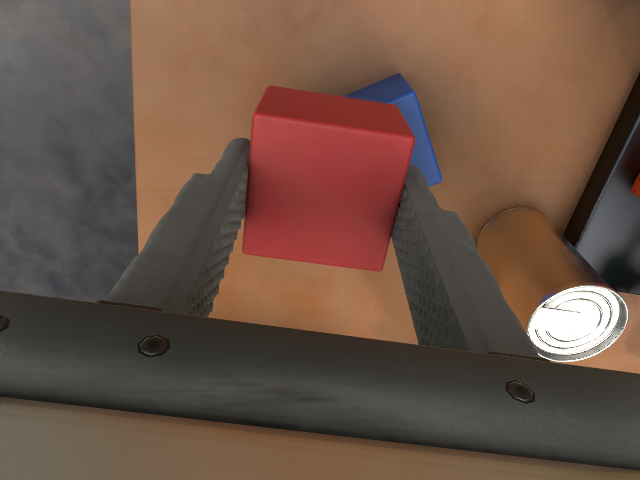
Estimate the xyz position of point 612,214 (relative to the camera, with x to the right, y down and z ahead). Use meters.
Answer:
(0.178, -0.015, 0.284)

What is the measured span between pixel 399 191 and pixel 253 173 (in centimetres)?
5.6

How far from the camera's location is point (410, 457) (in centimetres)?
6.1

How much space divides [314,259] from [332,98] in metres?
0.070

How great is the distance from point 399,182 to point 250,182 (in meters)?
0.057

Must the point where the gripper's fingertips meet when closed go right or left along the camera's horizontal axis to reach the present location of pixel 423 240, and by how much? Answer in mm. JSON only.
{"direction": "right", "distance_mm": 31}

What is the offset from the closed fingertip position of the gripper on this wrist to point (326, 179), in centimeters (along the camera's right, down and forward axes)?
(0.1, 0.5, -2.9)

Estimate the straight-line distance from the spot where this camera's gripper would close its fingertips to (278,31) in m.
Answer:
0.099

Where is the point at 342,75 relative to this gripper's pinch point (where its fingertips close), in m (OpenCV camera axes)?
(0.011, -0.065, 0.056)

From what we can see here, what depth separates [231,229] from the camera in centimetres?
15.2

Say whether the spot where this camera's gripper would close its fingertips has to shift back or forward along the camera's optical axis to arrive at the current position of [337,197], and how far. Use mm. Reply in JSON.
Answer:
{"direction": "back", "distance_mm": 26}

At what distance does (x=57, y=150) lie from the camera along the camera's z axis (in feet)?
1.728

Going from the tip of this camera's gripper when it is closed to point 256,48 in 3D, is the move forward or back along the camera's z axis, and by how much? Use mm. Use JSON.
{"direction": "forward", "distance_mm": 50}

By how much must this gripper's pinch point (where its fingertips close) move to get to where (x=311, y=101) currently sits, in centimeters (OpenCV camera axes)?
(-0.5, -2.9, -1.4)

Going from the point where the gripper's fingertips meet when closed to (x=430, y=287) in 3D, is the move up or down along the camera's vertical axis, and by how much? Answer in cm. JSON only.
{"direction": "down", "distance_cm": 4.1}

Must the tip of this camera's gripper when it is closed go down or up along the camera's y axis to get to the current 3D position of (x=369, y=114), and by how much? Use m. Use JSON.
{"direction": "up", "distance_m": 0.023}

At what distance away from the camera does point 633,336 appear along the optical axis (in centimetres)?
35.4

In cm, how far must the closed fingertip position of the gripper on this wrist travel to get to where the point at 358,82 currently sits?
8.7

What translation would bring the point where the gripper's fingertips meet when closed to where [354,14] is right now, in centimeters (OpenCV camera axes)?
(1.7, -9.2, 4.1)

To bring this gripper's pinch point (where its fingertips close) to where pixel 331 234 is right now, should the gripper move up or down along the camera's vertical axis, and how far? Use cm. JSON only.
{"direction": "down", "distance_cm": 2.6}
